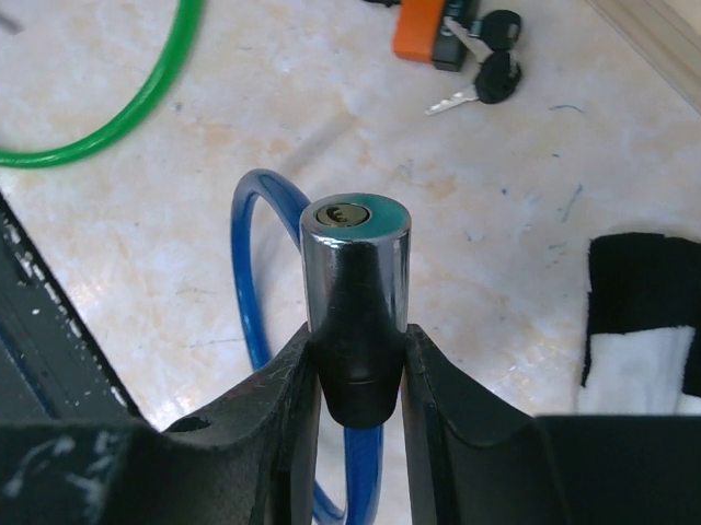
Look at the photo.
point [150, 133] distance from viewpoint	35.1 centimeters
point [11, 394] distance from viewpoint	39.2 centimeters
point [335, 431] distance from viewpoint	32.0 centimeters
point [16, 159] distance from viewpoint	37.7 centimeters
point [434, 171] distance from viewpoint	29.1 centimeters
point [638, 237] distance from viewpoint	24.3 centimeters
